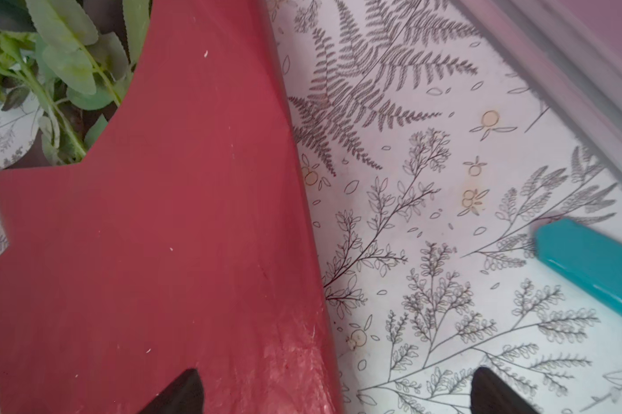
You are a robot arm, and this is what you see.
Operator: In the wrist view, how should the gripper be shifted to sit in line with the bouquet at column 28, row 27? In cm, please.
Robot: Left: 21.0 centimetres / up: 10.5 centimetres.
